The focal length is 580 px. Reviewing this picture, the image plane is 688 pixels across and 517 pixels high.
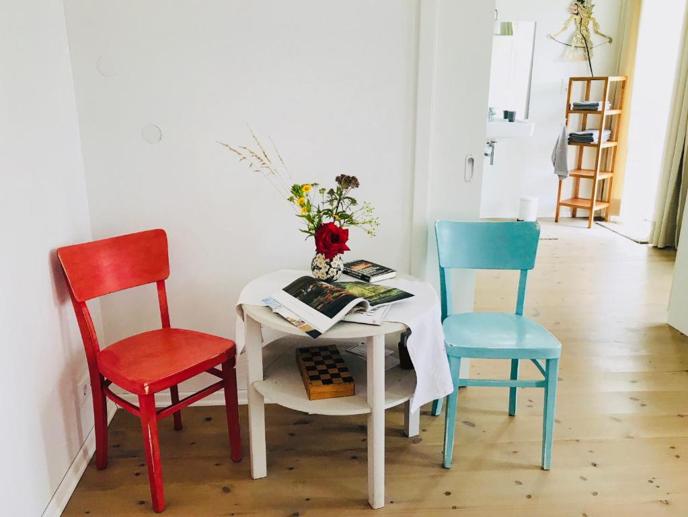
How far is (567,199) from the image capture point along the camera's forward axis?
6020mm

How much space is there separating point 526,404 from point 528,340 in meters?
0.62

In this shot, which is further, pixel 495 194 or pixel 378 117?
pixel 495 194

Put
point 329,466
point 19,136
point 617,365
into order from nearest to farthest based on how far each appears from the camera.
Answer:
point 19,136, point 329,466, point 617,365

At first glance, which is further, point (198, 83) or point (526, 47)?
point (526, 47)

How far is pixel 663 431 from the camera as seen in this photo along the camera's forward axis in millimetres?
2336

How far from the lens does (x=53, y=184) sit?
1987 mm

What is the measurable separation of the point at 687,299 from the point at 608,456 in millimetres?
1485

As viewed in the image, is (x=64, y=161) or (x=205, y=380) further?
(x=205, y=380)

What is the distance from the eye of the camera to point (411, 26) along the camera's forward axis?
87.3 inches

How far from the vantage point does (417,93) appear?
2270 millimetres

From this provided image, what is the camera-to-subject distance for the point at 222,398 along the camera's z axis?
2559mm

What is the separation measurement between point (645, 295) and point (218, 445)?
9.85 ft

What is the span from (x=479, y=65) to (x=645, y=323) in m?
2.04

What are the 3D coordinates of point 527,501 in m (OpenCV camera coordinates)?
(0.61, 0.81, 1.93)

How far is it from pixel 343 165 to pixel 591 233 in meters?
3.86

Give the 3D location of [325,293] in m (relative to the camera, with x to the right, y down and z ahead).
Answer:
(-0.06, 0.11, 1.89)

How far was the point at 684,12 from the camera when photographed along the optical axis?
14.7ft

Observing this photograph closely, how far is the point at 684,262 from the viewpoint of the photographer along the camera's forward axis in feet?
10.6

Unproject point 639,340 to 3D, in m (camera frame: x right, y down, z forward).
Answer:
(1.63, 0.45, 3.18)

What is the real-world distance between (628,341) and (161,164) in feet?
8.49

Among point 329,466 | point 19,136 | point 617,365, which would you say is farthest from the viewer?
point 617,365

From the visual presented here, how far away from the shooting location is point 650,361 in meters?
2.95
